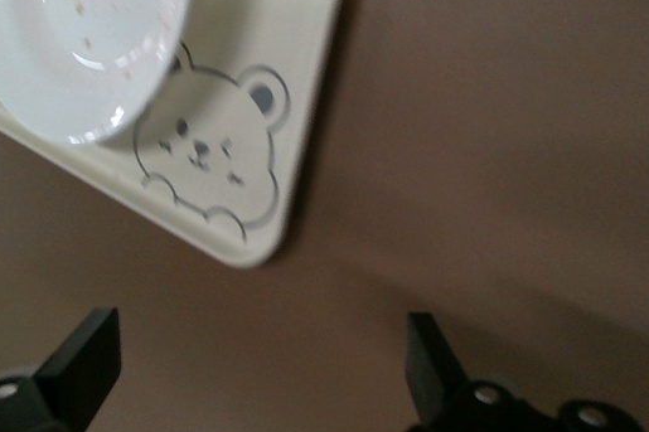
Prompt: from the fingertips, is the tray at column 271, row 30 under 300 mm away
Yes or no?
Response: Yes

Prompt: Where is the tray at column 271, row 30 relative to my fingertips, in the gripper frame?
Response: 3 mm to the left, then 108 mm up, then 105 mm forward

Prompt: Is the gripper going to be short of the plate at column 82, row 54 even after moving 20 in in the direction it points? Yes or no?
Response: No

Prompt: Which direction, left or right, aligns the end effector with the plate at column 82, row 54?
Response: Left

